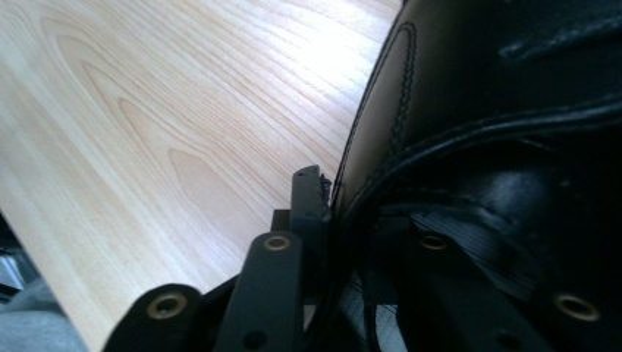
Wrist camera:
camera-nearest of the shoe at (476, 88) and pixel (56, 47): shoe at (476, 88)
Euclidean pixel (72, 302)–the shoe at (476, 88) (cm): 25.4
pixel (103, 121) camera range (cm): 21.6
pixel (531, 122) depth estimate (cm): 5.6
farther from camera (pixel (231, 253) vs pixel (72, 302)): pixel (72, 302)
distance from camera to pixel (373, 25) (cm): 16.5
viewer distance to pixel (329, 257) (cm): 8.4
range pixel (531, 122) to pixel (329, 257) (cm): 5.4
